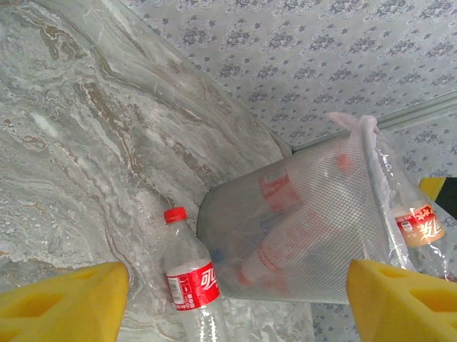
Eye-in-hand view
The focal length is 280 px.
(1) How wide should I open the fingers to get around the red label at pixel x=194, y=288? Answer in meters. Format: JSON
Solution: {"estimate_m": 0.058}
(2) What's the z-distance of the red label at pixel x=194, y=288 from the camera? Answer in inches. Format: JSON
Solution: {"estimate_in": 13.7}
